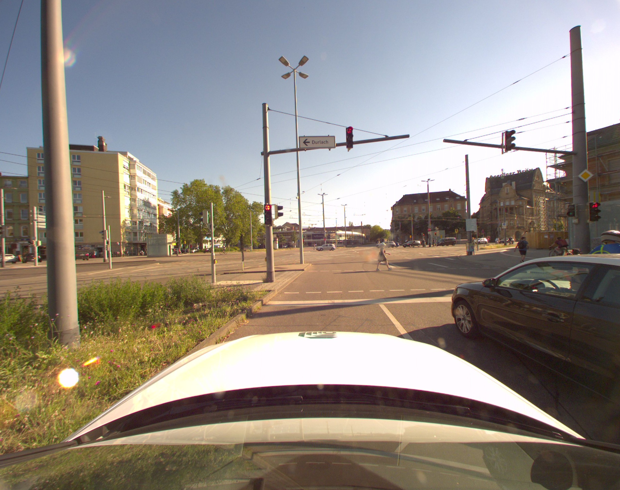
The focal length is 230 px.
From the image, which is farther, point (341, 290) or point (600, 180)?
point (600, 180)

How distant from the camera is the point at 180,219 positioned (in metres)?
59.3

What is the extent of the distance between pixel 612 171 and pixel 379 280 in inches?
1292

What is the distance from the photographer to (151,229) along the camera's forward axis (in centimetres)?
6335

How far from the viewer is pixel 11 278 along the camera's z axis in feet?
49.3

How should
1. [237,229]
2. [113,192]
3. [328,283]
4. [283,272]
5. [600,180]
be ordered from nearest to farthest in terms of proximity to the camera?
[328,283] < [283,272] < [600,180] < [113,192] < [237,229]

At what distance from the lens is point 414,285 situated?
844 centimetres

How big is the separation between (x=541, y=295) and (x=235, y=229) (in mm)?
71393

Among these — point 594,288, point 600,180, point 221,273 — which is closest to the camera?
point 594,288

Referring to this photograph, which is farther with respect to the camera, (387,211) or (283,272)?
(387,211)

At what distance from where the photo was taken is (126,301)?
4847mm

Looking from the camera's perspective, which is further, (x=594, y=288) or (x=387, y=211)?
(x=387, y=211)

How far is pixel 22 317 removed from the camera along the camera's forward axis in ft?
11.7

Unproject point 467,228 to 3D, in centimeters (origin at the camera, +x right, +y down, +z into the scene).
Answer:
(1584, -154, 2403)

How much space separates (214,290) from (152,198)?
74.1 meters

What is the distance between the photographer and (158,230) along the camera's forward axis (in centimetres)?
5786

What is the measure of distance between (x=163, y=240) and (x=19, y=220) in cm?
3206

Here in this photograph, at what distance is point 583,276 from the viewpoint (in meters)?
2.19

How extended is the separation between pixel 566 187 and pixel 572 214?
26.0 meters

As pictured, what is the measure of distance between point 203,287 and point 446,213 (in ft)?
282

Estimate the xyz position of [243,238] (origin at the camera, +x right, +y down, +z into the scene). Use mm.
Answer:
(-24130, -1759, 79455)

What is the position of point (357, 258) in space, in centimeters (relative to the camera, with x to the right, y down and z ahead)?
(416, 143, 2215)

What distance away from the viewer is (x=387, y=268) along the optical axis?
13.5 m
